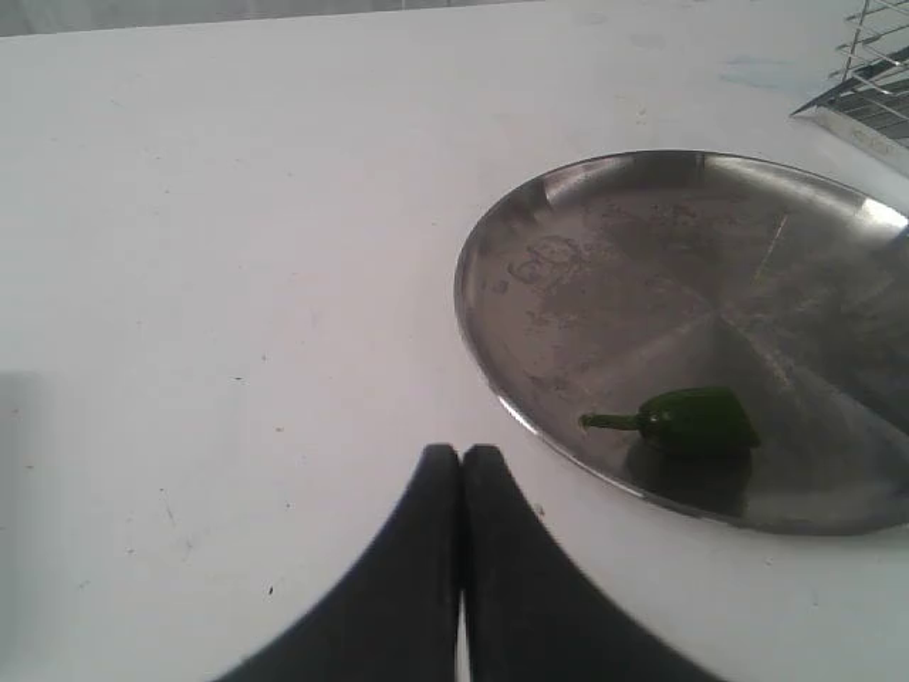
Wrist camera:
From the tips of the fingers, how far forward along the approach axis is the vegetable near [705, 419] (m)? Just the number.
0.134
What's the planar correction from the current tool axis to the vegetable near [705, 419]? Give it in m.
right 0.094 / down 0.061
